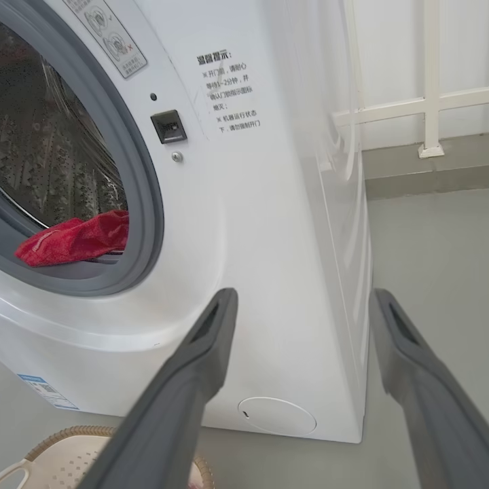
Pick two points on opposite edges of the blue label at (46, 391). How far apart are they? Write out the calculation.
True size ≈ 10.4 cm
Opposite edges: (25, 374), (69, 410)
Apparent size = √((69 − 25)² + (410 − 374)²) = 57 px
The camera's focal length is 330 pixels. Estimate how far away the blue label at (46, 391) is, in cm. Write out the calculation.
Distance from the camera = focal length × true size / apparent size = 330 × 10.4 / 57 = 60.2 cm
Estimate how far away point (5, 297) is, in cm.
43.8
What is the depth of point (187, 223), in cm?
29.6
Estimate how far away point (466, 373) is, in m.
0.495
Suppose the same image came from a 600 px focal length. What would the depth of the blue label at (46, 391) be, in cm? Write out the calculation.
Distance from the camera = focal length × true size / apparent size = 600 × 10.4 / 57 = 109.5 cm
